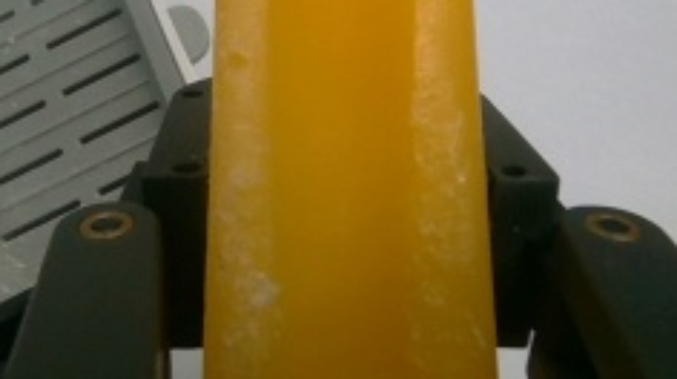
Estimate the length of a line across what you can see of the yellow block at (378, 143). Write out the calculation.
Actual size ≈ 3.2 cm
Opposite edges: (213, 143), (480, 143)
Size in the image = 480 - 213 = 267 px
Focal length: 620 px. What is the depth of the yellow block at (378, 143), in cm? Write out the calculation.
Depth = focal length × actual size / size in the image = 620 × 3.2 / 267 = 7.4 cm
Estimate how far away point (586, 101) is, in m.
0.246
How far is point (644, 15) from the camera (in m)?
0.262
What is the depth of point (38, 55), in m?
0.188
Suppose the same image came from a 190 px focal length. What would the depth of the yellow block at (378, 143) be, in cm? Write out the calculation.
Depth = focal length × actual size / size in the image = 190 × 3.2 / 267 = 2.3 cm
